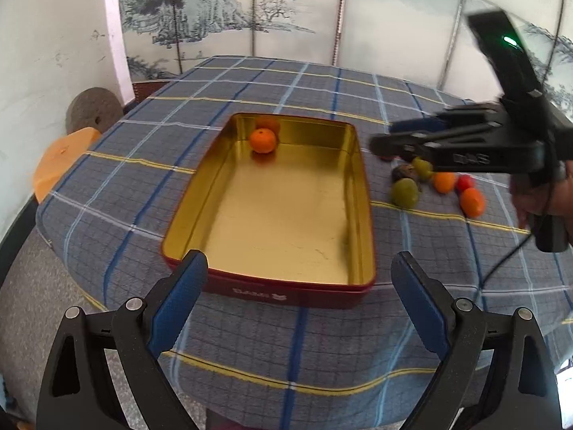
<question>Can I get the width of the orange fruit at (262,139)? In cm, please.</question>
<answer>Approx. 3.9 centimeters</answer>
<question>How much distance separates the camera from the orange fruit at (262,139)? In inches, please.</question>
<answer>Approx. 13.1 inches</answer>
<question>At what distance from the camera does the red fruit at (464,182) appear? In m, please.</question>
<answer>Approx. 0.304 meters</answer>
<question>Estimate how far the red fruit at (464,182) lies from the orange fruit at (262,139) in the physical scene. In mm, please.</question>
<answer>Approx. 303 millimeters</answer>
